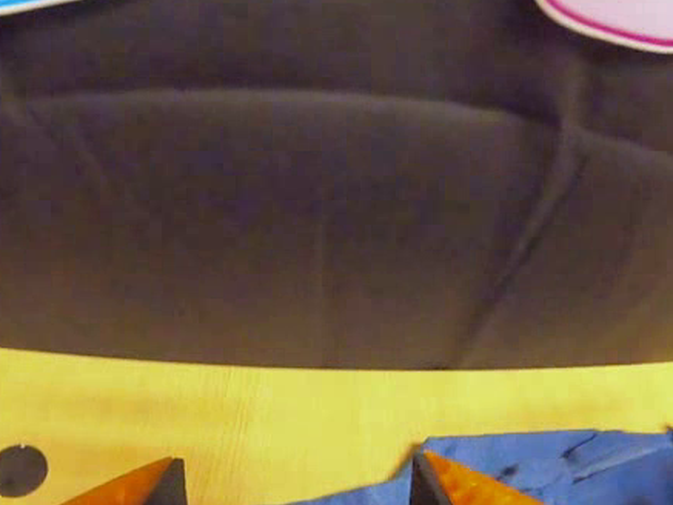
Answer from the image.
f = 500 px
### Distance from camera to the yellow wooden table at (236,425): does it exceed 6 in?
yes

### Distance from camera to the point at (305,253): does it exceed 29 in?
no

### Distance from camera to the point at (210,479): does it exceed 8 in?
yes

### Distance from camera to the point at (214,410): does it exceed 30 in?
no

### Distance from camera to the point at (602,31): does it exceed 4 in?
yes

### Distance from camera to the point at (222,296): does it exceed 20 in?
no

